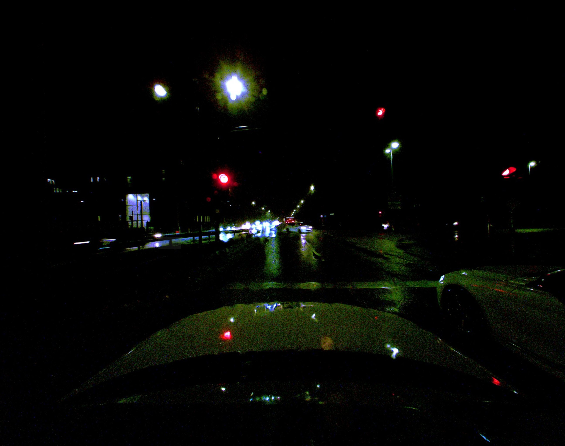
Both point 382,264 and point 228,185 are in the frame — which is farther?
point 228,185

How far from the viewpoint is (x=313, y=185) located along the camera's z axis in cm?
5870

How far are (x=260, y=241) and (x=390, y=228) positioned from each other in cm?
2373

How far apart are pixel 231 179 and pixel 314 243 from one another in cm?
786

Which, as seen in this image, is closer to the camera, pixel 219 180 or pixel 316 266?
pixel 316 266

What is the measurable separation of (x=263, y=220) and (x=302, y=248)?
30.6 m

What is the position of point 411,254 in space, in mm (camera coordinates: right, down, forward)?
(5395, 1412, 9108)

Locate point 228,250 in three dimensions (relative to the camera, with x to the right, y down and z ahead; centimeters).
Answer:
(-264, 132, 966)

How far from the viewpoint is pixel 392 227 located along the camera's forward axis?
3111cm

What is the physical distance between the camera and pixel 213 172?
348 inches

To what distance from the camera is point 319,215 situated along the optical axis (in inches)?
2085

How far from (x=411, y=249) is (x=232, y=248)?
931 centimetres

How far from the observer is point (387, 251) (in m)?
10.4

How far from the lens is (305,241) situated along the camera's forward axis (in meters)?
16.2

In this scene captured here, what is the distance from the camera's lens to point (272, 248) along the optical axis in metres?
12.6

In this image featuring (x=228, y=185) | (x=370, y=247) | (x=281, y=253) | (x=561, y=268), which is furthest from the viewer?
(x=370, y=247)

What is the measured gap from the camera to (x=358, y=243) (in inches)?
545

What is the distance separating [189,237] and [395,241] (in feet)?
47.9

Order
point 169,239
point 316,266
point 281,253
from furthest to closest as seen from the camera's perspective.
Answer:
point 169,239 > point 281,253 > point 316,266

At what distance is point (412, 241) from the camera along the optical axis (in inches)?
577

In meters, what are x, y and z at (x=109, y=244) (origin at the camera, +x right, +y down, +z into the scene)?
(-8.03, 1.04, 9.61)

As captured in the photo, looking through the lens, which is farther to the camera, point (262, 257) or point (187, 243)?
point (187, 243)

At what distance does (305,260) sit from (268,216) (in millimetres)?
34251
